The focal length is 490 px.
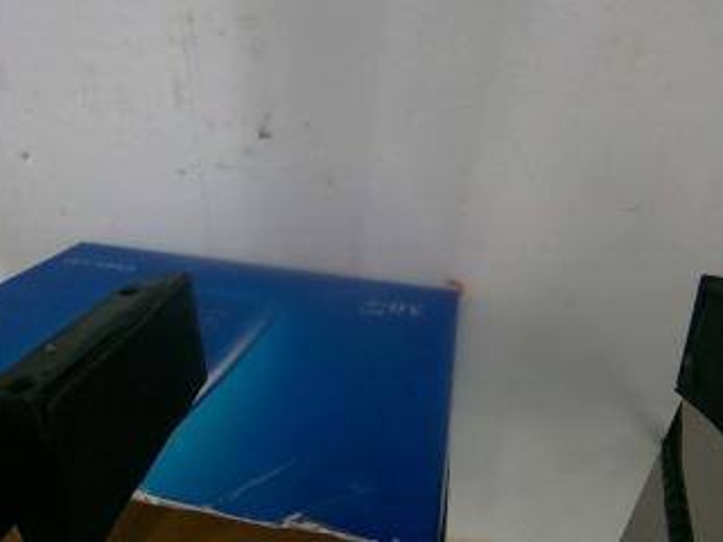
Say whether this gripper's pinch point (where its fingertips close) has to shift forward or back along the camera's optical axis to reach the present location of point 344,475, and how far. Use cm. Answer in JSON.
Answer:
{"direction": "forward", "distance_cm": 5.5}

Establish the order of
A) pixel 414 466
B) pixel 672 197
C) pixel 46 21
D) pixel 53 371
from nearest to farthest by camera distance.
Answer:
pixel 53 371 → pixel 414 466 → pixel 672 197 → pixel 46 21

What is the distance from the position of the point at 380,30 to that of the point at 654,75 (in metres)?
0.128

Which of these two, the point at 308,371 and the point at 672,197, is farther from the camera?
the point at 672,197

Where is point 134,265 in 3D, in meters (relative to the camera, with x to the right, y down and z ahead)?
(-0.134, -0.003, 0.298)

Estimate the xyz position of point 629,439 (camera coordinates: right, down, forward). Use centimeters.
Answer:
(17.5, 11.0, 30.9)

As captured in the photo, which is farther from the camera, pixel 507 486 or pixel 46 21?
pixel 507 486

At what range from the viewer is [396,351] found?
0.229 meters

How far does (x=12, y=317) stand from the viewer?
0.247 m

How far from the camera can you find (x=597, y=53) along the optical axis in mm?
216

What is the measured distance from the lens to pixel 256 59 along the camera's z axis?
0.250 metres

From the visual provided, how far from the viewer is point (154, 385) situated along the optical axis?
0.081 metres

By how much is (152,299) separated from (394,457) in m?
0.120

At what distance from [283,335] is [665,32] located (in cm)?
22.1

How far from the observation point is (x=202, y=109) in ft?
0.880

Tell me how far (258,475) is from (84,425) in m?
0.112

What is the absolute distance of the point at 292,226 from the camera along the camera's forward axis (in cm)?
28.9

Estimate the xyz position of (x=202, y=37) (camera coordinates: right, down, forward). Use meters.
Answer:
(-0.080, -0.118, 0.251)

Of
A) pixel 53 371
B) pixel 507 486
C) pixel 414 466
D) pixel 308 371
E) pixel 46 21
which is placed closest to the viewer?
pixel 53 371

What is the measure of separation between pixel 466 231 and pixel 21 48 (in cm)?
26.0

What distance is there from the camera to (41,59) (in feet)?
0.901

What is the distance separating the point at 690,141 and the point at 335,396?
0.668 ft

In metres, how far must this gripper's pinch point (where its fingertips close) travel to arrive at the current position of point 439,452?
0.087

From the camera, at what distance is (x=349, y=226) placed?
0.923 feet

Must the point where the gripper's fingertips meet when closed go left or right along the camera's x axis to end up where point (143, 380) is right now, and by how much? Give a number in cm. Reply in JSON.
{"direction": "left", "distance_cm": 5.0}

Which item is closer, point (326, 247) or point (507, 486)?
point (326, 247)

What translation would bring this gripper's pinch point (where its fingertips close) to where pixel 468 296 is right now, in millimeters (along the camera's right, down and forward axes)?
(47, 8, 173)
